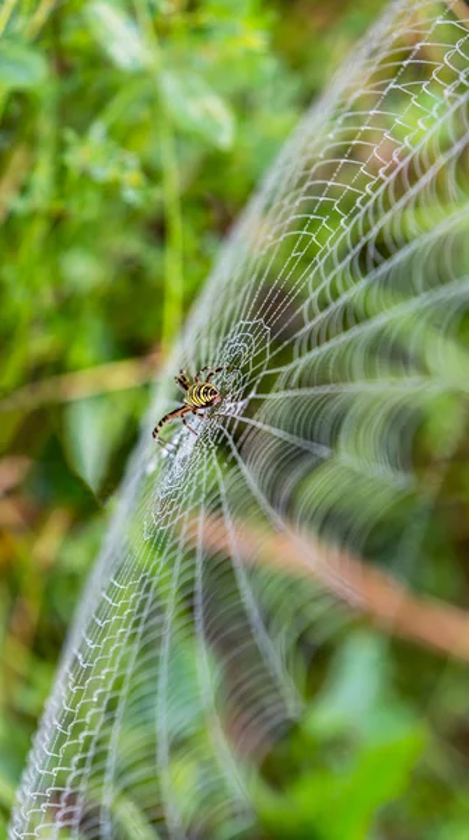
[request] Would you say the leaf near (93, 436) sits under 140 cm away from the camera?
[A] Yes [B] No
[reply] A
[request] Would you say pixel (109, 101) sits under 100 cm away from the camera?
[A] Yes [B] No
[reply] A
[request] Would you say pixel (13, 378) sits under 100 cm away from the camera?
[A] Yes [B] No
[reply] A
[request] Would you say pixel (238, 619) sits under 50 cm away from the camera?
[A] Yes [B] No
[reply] B
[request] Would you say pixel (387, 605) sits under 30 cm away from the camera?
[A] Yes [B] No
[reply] B
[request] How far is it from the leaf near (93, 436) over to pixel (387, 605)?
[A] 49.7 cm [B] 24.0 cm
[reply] B
